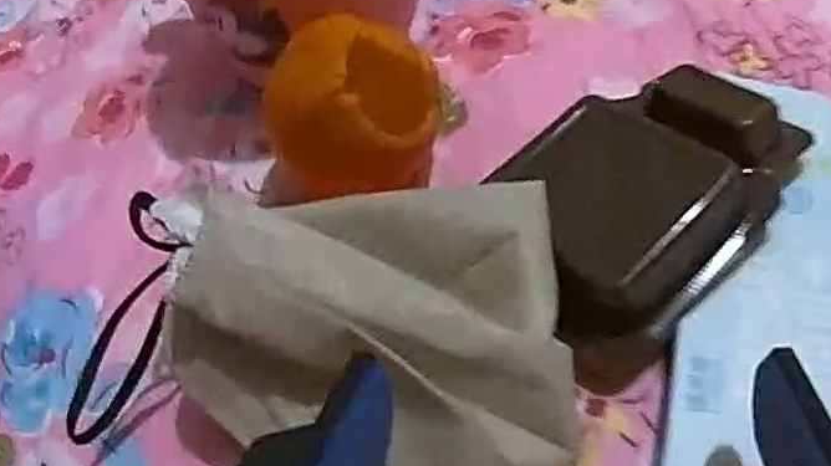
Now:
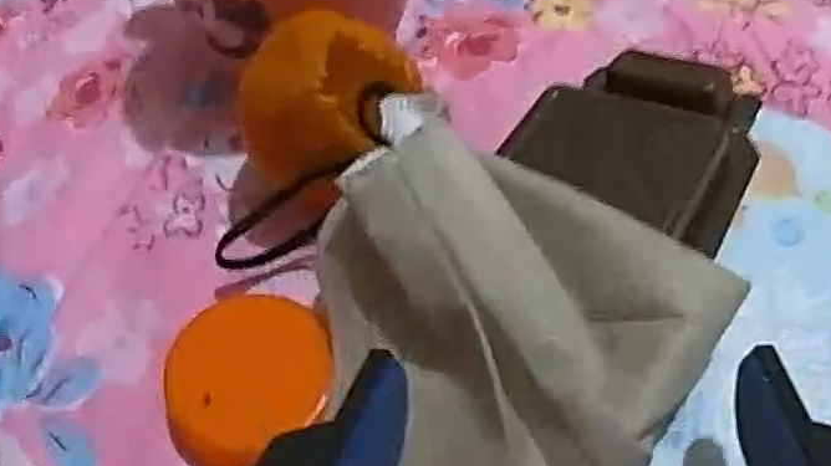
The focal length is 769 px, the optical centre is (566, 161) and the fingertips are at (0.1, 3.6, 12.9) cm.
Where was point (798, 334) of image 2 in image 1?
[811, 295]
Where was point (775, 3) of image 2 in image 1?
out of view
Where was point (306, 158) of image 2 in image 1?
[332, 157]
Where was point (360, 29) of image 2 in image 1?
[377, 30]
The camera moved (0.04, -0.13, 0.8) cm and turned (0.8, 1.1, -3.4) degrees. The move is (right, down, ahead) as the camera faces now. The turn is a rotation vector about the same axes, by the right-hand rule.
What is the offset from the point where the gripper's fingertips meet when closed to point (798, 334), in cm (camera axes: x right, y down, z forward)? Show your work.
In image 1: (811, 295)
Lens distortion: too large to triangulate
Estimated depth ≈ 15.5 cm
Right of the camera ≈ 4.9 cm
Down from the camera ≈ 3.7 cm
From the fingertips = (right, down, depth) - fingertips = (4.9, 3.7, 15.5) - (0.1, 3.6, 12.9) = (4.8, 0.1, 2.6) cm
Between the fingers? no
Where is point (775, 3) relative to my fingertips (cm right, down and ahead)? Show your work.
In image 1: out of view, so can't triangulate
Estimated depth ≈ 25.9 cm
Right of the camera ≈ 7.3 cm
Down from the camera ≈ -5.6 cm
From the fingertips = (right, down, depth) - fingertips = (7.3, -5.6, 25.9) - (0.1, 3.6, 12.9) = (7.2, -9.2, 13.0) cm
Between the fingers? no
